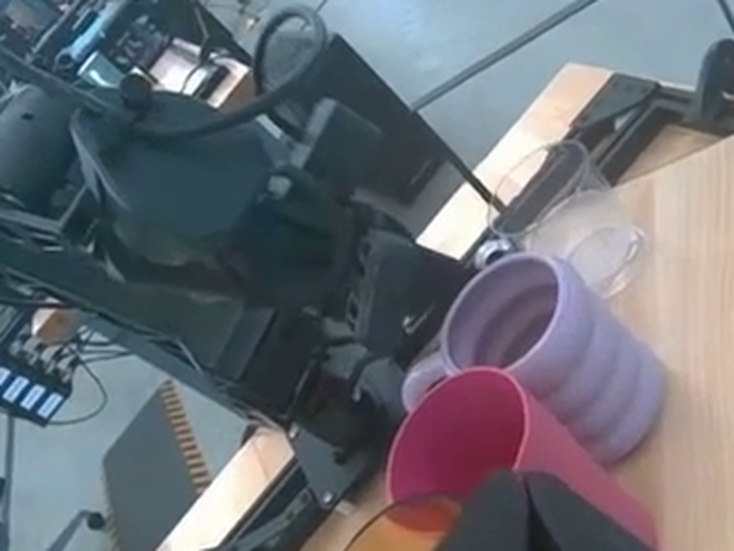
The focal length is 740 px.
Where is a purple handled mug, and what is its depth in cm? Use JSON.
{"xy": [516, 326], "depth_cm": 41.3}
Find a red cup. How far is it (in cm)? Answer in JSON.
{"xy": [479, 427], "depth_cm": 34.4}
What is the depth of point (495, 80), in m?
2.723
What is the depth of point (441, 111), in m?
2.888
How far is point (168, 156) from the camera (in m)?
0.336
